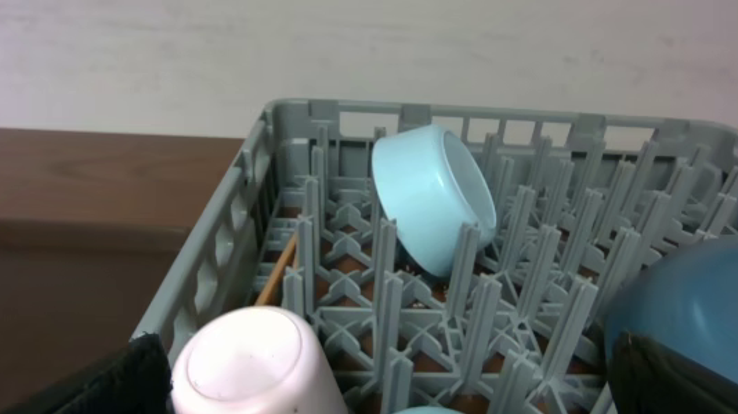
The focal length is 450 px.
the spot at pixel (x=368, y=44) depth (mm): 554
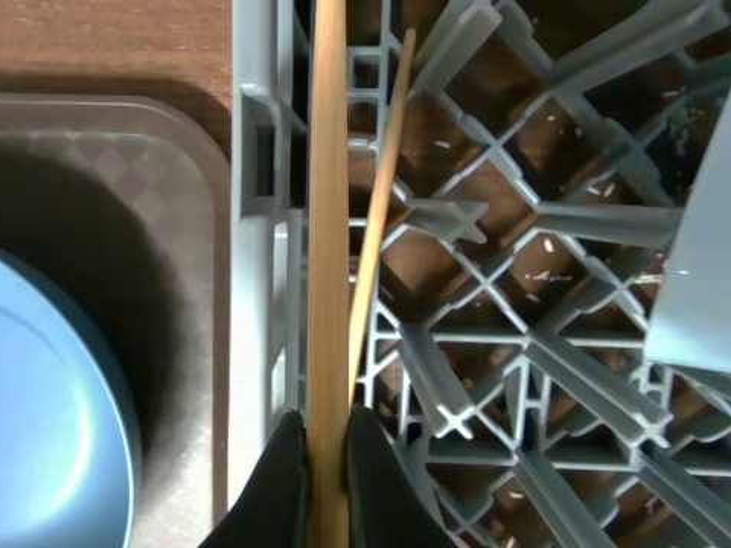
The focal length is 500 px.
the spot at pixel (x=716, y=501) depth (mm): 193
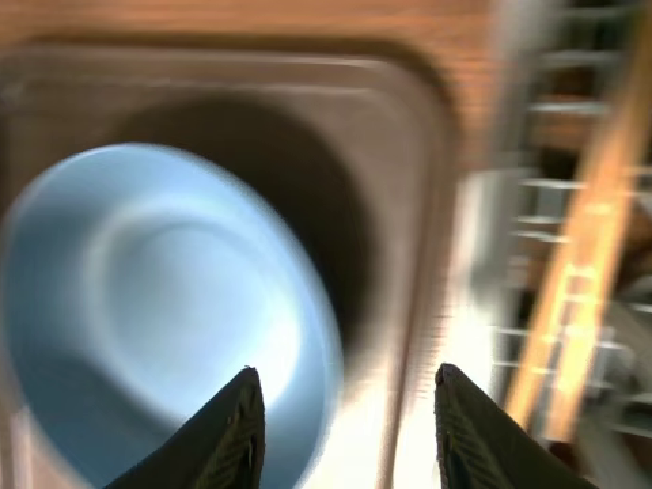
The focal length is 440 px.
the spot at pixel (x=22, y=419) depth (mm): 335
